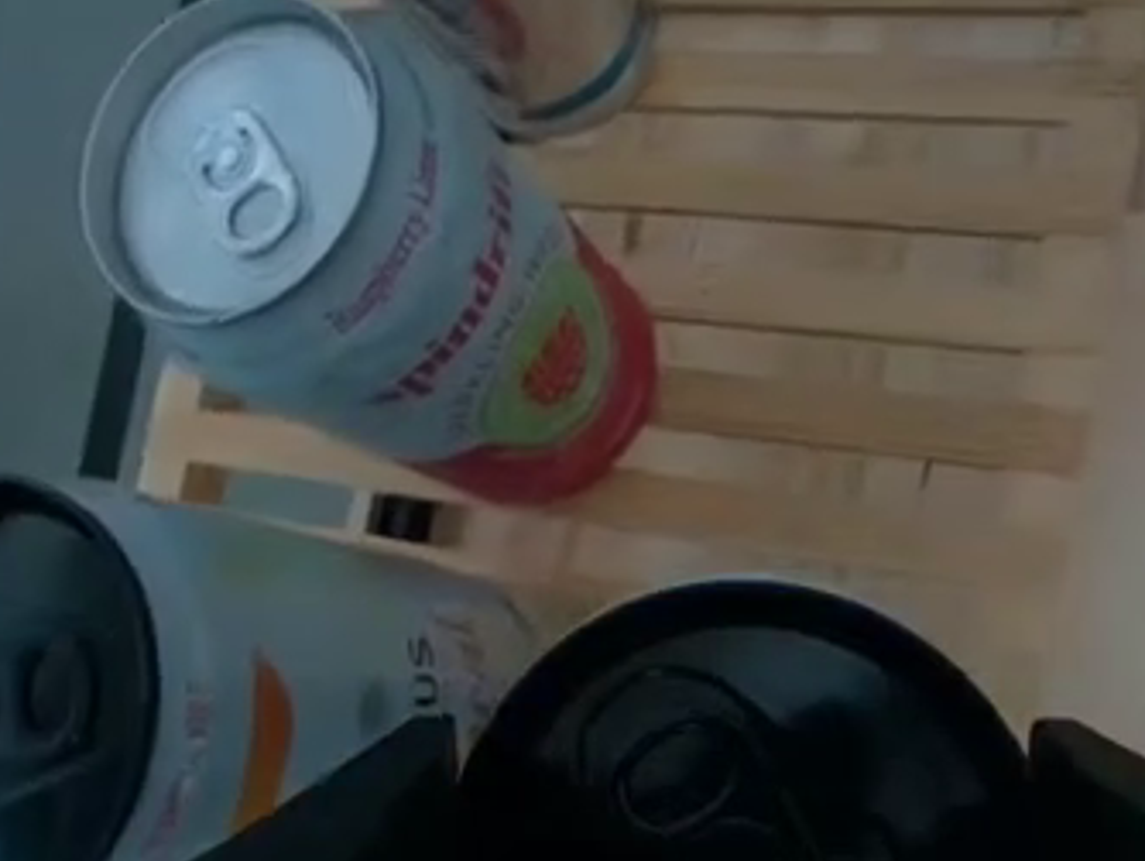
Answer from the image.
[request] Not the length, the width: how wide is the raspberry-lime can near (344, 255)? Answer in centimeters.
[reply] 5.8
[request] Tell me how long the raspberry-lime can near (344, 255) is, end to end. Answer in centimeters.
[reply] 12.0
